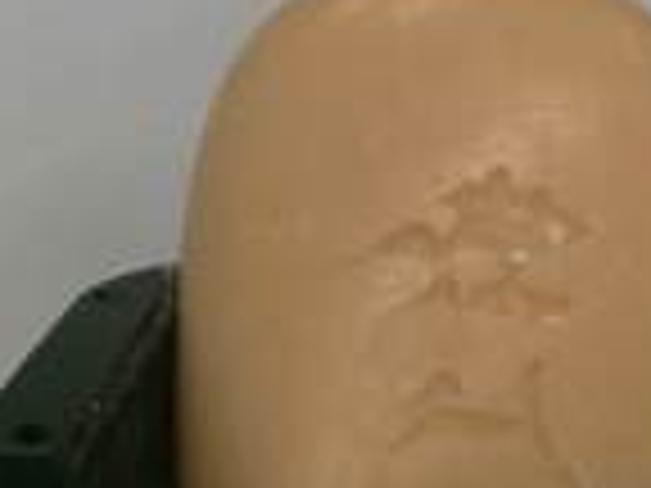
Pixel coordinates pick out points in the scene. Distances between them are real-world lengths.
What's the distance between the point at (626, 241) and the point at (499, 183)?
1.1 centimeters
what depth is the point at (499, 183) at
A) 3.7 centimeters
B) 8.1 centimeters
B
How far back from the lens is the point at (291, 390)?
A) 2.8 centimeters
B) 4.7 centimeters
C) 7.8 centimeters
C
